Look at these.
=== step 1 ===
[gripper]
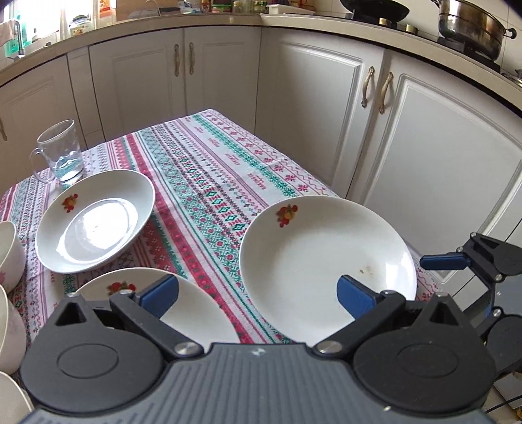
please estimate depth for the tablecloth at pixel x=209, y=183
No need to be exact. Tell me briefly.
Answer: Close to 35 cm.
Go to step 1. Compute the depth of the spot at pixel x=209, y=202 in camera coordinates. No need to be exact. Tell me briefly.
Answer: Looks like 32 cm.
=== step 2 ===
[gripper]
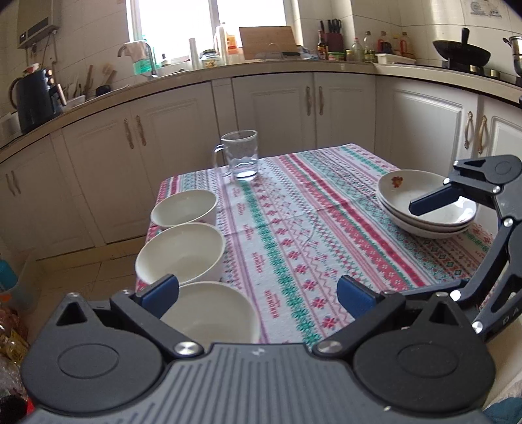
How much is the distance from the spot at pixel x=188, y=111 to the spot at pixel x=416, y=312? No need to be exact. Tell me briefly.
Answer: I get 107 cm.
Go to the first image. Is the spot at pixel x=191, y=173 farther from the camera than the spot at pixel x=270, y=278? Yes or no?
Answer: yes
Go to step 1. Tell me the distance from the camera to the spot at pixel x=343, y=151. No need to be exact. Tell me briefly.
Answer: Estimated at 84 cm.
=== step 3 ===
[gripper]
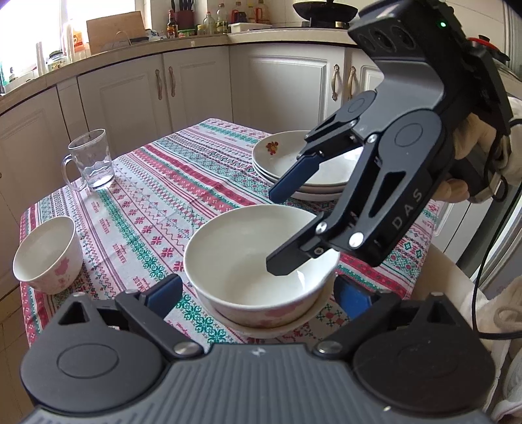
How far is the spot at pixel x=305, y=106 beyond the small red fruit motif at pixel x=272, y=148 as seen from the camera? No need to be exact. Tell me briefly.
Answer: My estimate is 53 cm.
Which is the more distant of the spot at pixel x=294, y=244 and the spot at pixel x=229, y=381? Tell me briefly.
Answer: The spot at pixel x=294, y=244, I'd say.
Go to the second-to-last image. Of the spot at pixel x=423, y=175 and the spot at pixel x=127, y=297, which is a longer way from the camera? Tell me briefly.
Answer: I think the spot at pixel x=423, y=175.
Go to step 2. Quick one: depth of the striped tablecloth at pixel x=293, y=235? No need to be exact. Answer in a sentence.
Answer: The camera is 36 cm from the striped tablecloth at pixel x=293, y=235.
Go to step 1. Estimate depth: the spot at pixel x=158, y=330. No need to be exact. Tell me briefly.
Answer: I'd estimate 7 cm.
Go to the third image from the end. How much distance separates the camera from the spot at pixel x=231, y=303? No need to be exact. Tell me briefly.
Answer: 22 cm from the camera.
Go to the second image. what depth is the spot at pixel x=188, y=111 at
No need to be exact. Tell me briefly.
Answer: The spot at pixel x=188, y=111 sits about 94 cm away.
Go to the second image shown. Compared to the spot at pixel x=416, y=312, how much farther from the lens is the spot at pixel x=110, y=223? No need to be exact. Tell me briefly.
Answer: Approximately 104 cm.
